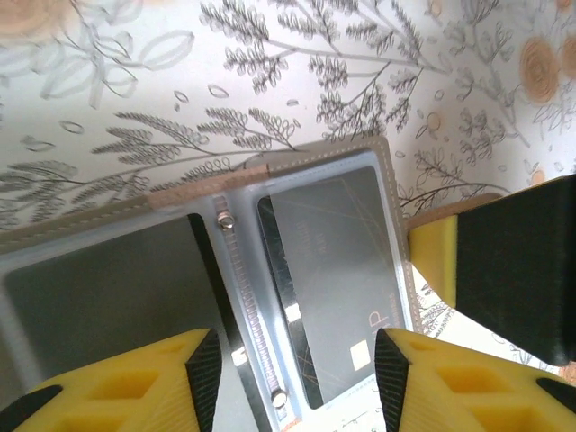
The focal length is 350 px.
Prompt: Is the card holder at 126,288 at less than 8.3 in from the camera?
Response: yep

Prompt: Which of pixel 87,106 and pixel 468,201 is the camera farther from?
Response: pixel 468,201

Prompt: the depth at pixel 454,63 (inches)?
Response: 7.0 in

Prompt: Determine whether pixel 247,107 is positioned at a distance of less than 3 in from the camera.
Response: nope

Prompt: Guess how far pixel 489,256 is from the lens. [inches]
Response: 4.7 in

